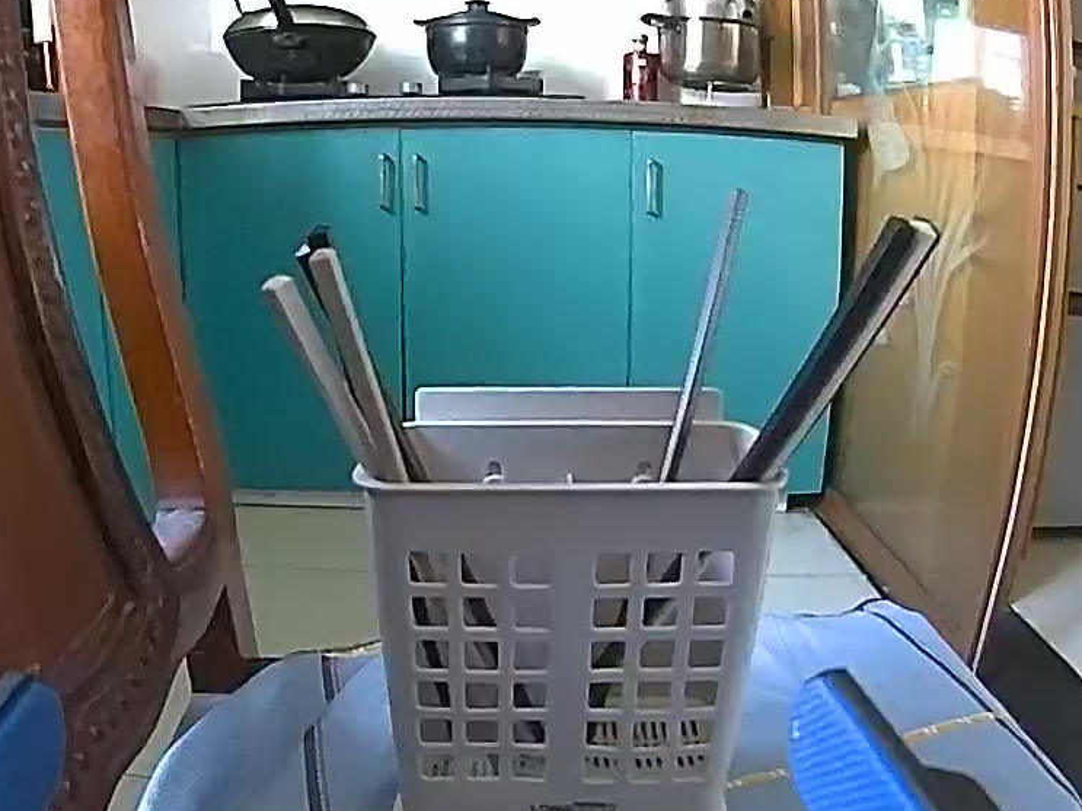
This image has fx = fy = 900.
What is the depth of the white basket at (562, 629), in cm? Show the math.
Real size ≈ 13.6 cm
Edge pixels: (382, 631), (755, 631)
Apparent size = 755 − 382 = 373 px
Depth = focal length × real size / apparent size = 900 × 13.6 / 373 = 32.8 cm
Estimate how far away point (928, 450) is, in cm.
135.4
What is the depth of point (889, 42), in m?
1.377
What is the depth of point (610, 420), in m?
0.351
